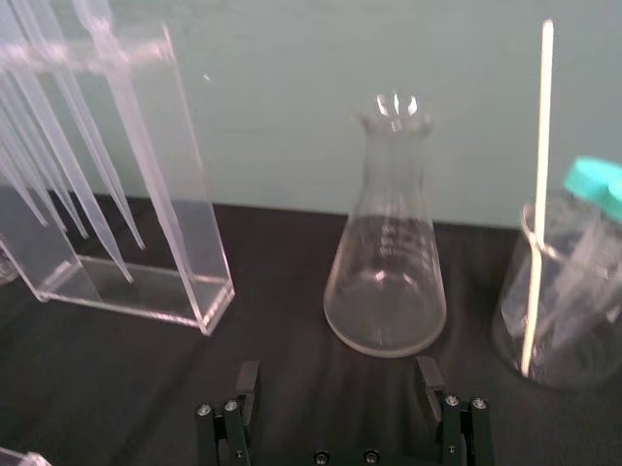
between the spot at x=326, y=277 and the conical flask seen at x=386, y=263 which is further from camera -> In terms of distance to the camera, between the spot at x=326, y=277 and the conical flask seen at x=386, y=263 the larger belongs to the spot at x=326, y=277.
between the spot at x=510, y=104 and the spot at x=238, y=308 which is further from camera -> In terms of distance to the camera, between the spot at x=510, y=104 and the spot at x=238, y=308 the larger belongs to the spot at x=510, y=104.
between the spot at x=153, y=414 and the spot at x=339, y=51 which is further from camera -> In terms of distance to the camera, between the spot at x=153, y=414 and the spot at x=339, y=51 the larger belongs to the spot at x=339, y=51.
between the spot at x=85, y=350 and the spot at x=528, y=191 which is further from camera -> In terms of distance to the camera, between the spot at x=85, y=350 and the spot at x=528, y=191 the larger belongs to the spot at x=528, y=191.
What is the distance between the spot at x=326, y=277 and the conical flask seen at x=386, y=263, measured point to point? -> The spot at x=326, y=277 and the conical flask seen at x=386, y=263 are 3.7 inches apart.
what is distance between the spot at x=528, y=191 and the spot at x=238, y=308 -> The Euclidean distance from the spot at x=528, y=191 to the spot at x=238, y=308 measures 18.9 inches.
